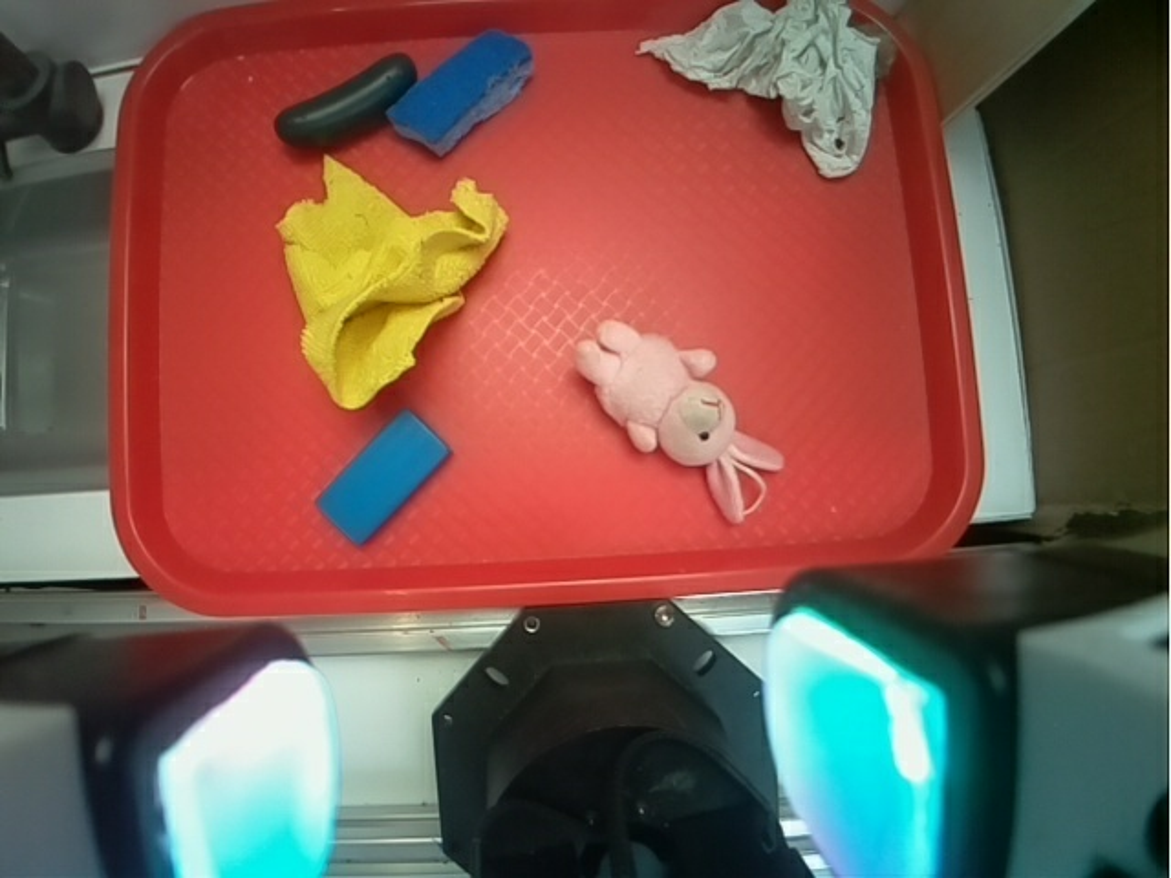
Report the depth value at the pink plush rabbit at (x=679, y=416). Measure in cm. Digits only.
27.2
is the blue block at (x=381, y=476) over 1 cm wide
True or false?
True
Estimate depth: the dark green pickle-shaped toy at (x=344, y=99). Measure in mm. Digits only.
283
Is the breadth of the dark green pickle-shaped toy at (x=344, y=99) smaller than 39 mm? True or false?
True
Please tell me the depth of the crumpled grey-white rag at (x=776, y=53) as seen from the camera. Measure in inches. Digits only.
11.1
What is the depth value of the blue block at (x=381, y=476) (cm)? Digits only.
28.5
